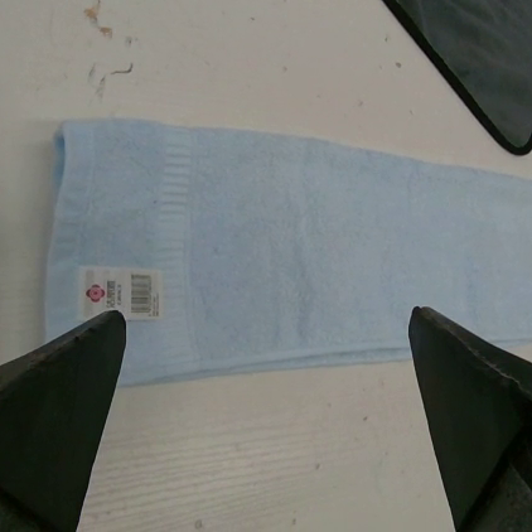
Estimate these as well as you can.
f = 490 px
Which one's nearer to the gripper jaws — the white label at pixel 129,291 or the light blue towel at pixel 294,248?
white label
